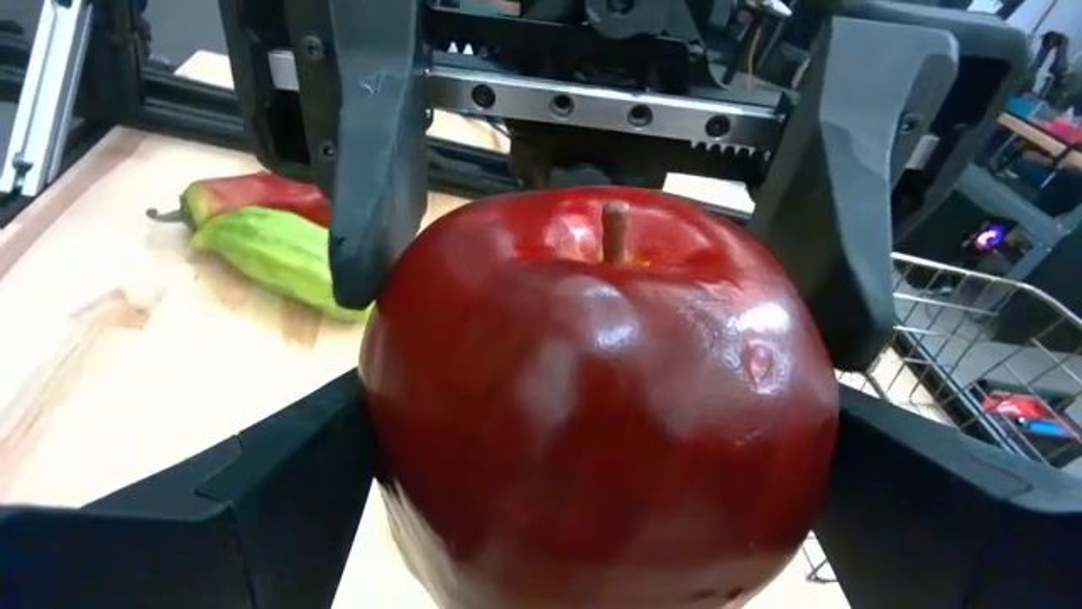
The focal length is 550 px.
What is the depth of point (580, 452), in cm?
6.6
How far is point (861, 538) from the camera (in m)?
0.08
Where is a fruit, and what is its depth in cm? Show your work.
Pixel: (267, 242)
Opposite edges: (272, 290), (307, 221)
Span in pixels = √((307 − 272)² + (290 − 221)²) = 77 px
Physical span ≈ 4.8 cm
Depth = focal length × physical span / span in pixels = 550 × 4.8 / 77 = 34.3 cm
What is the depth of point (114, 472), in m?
0.24
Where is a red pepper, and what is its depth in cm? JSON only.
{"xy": [215, 195], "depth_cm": 35.9}
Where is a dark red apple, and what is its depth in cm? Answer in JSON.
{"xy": [599, 373], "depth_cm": 6.6}
